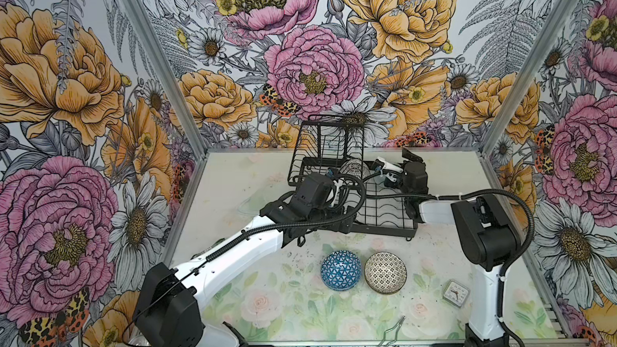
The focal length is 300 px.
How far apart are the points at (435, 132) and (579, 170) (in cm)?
50.8
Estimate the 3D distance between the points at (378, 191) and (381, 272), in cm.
30.6
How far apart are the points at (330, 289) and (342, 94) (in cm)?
66.2
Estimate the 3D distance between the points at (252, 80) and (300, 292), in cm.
71.5
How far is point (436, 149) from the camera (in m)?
1.276
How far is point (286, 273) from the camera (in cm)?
90.4
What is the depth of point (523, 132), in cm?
104.9
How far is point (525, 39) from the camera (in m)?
0.931
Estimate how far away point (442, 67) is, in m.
1.006
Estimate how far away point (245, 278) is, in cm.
90.0
